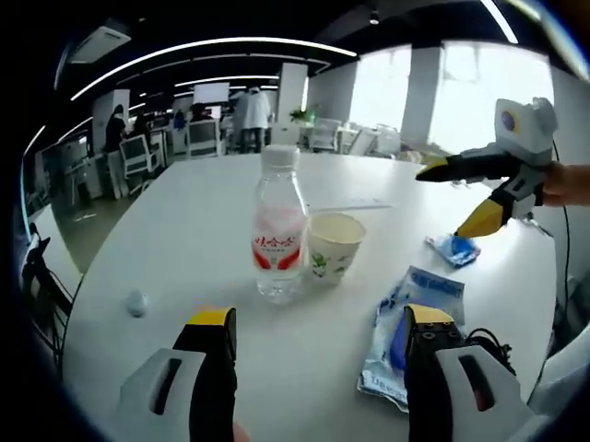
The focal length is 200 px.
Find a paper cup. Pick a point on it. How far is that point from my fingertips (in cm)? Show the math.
Where the fingertips would meet: pixel (310, 302), depth: about 12.4 cm
Paper cup: pixel (335, 234), depth: about 26.6 cm
Forward = object depth - fingertip depth = 26.6 - 12.4 = 14.2 cm
Right of the fingertips: about 3.1 cm
Down from the fingertips: about -4.0 cm
Total distance = sqrt(forward^2 + right^2 + down^2) = sqrt(14.2^2 + 3.1^2 + (-4.0)^2) = 15.1 cm
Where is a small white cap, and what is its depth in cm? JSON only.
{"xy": [279, 158], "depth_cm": 14.3}
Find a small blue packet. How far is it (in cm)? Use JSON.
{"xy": [459, 250], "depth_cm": 34.0}
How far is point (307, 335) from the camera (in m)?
0.193
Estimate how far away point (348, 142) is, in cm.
318.4
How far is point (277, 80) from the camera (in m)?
4.487
